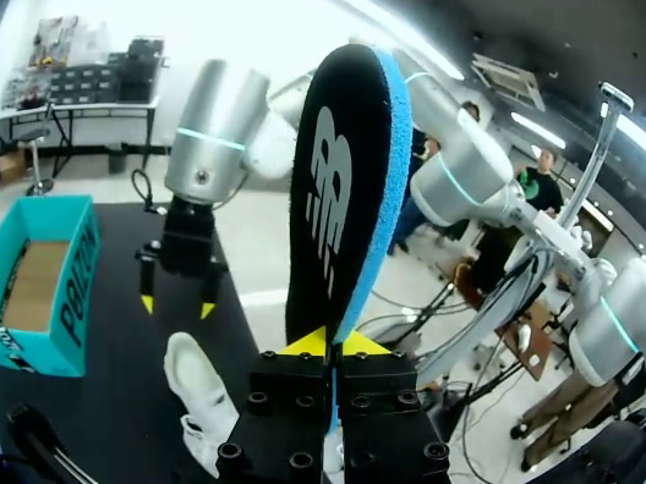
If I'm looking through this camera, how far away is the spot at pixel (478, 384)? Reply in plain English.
Seen from the camera, the spot at pixel (478, 384) lies at a depth of 1.44 m.

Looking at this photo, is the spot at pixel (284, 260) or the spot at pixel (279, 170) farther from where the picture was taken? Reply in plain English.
Depth comparison of the spot at pixel (284, 260) and the spot at pixel (279, 170): the farther is the spot at pixel (284, 260).

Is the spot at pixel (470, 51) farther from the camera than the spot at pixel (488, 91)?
no

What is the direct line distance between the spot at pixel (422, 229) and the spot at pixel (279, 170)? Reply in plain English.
distance from the spot at pixel (422, 229) to the spot at pixel (279, 170) is roughly 3.44 m

